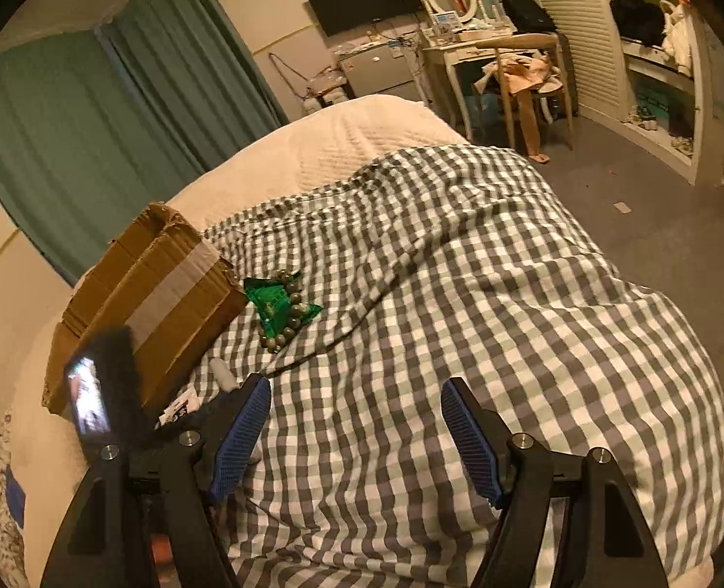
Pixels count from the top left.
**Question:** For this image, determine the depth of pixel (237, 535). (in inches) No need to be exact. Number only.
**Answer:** 7

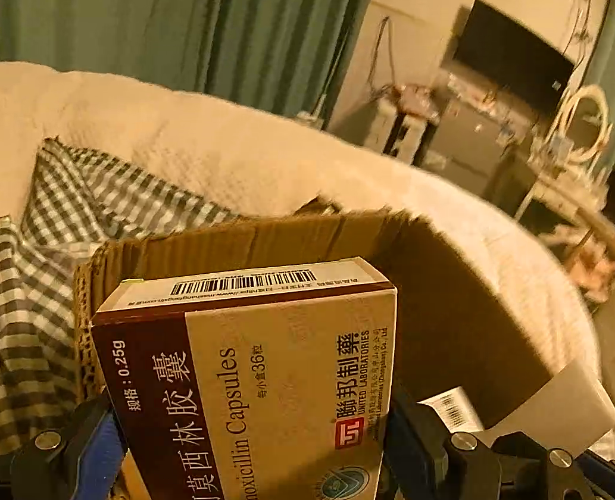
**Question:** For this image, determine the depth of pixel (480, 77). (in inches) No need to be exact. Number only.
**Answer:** 72

